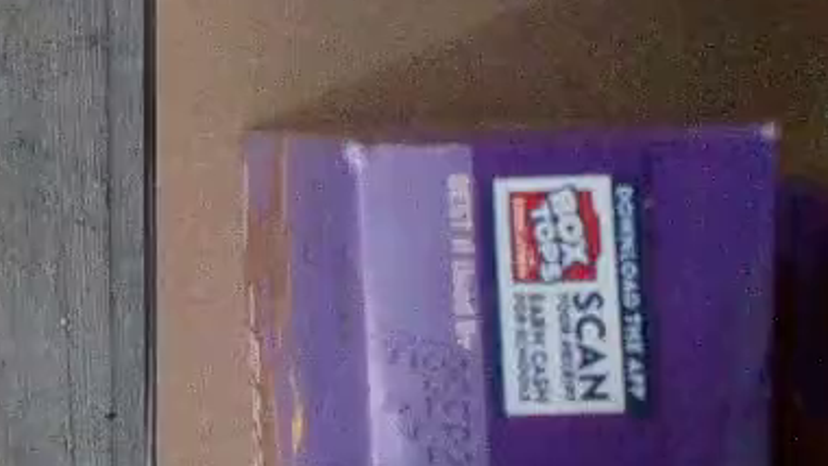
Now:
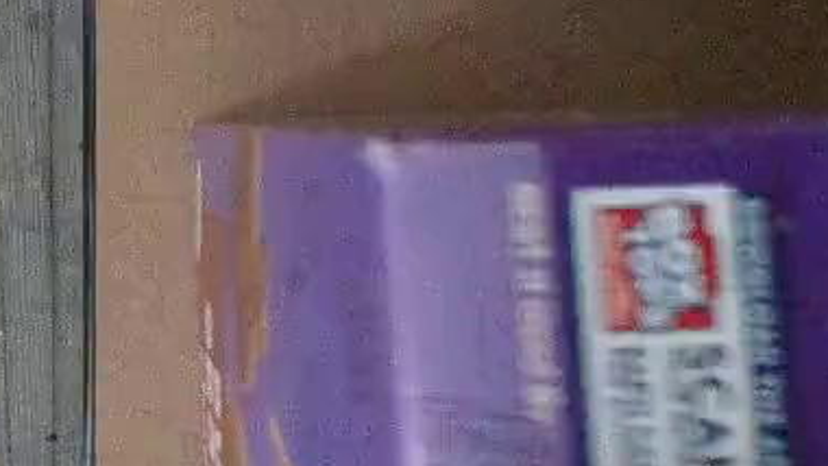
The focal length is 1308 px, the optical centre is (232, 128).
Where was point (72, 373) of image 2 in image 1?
[128, 357]
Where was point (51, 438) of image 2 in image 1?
[109, 416]
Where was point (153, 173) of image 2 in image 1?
[207, 174]
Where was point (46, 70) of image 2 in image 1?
[104, 83]
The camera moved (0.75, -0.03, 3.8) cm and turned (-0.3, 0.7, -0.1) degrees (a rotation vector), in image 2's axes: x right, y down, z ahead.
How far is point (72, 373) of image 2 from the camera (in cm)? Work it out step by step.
Match in image 1: (128, 357)
Lens distortion: small
With the camera's turn undone = (128, 357) rotated by (0.3, -0.7, 0.1) degrees = (112, 350)
Shift in x = 112 - 72 = 40 px
Pixels from centre = 112 - 232 = -120 px
Depth = (focal length * move right - pixels from centre * move ahead) / shift = (1308 * 0.75 - (-120) * 3.8) / 40 = (981 - (-456)) / 40 = 1437 / 40 = 35.9 cm
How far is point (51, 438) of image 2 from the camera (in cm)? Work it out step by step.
Match in image 1: (109, 416)
Lens distortion: small
With the camera's turn undone = (109, 416) rotated by (0.3, -0.7, 0.1) degrees = (93, 409)
Shift in x = 93 - 51 = 42 px
Pixels from centre = 93 - 232 = -139 px
Depth = (focal length * move right - pixels from centre * move ahead) / shift = (1308 * 0.75 - (-139) * 3.8) / 42 = (981 - (-528.2)) / 42 = 1509.2 / 42 = 35.9 cm
